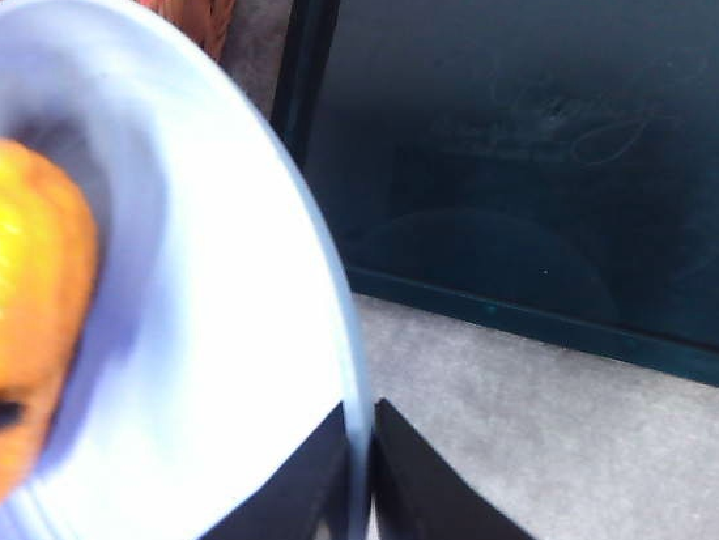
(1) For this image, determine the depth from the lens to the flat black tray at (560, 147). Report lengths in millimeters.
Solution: 217
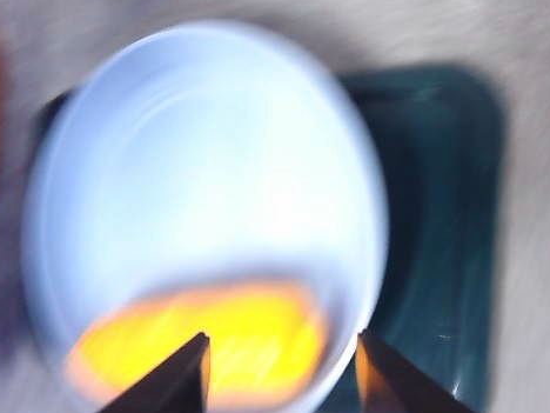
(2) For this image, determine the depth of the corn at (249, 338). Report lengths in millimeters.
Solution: 205
